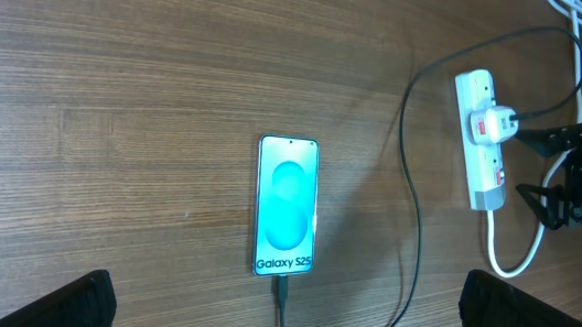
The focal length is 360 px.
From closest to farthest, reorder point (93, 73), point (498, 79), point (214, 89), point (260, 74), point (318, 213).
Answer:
point (93, 73), point (214, 89), point (260, 74), point (318, 213), point (498, 79)

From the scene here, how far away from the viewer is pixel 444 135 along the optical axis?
514 mm

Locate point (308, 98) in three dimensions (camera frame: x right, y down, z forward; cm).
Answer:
(1.9, -7.4, 40.6)

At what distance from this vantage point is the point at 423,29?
1.628 feet

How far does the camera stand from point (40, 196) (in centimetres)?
28.6

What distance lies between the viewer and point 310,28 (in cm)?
40.9

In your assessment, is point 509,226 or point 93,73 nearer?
point 93,73

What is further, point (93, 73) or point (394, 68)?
point (394, 68)

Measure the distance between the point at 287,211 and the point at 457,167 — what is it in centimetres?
29.2

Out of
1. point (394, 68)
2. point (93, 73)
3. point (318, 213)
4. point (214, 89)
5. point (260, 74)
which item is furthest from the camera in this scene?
point (394, 68)

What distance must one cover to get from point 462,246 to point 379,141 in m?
0.220

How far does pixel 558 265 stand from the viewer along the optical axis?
658 mm

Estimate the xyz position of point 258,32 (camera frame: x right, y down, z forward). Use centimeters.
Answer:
(-3.5, -13.9, 37.8)

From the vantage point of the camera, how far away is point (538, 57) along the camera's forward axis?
0.635 metres

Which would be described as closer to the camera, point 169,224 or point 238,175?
point 169,224

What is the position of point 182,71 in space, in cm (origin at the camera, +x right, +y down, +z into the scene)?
(-10.4, -8.9, 34.1)

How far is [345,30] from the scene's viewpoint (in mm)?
433

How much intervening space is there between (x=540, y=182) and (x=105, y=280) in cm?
73.0

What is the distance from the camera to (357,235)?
0.437 metres

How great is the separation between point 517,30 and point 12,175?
72.9cm

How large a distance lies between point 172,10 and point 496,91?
505 millimetres

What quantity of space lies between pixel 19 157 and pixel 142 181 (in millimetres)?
94

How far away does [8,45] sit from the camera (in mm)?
278
